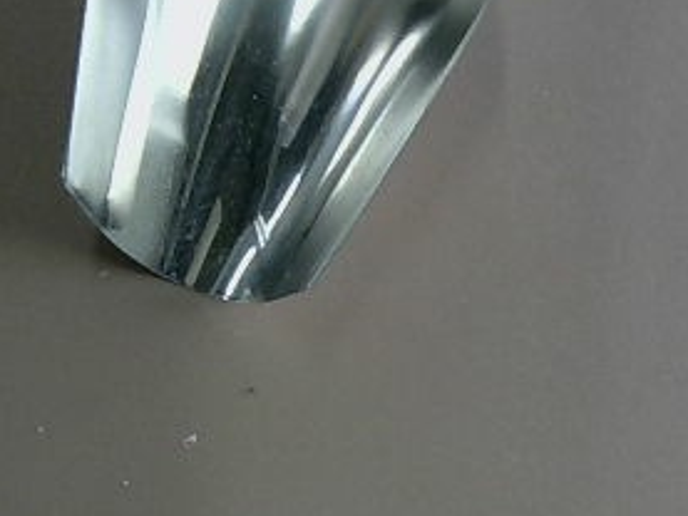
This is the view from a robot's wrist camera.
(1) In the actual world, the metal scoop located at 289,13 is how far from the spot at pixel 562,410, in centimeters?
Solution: Roughly 12.6 centimeters.
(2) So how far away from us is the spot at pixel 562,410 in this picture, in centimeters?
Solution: Somewhere near 30.6 centimeters.
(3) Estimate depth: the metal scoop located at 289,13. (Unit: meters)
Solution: The camera is 0.294 meters from the metal scoop located at 289,13.
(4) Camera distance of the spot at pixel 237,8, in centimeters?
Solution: Close to 29.5 centimeters.
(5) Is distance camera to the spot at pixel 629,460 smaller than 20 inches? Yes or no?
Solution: yes
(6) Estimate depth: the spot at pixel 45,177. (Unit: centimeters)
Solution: It's 31.8 centimeters away.
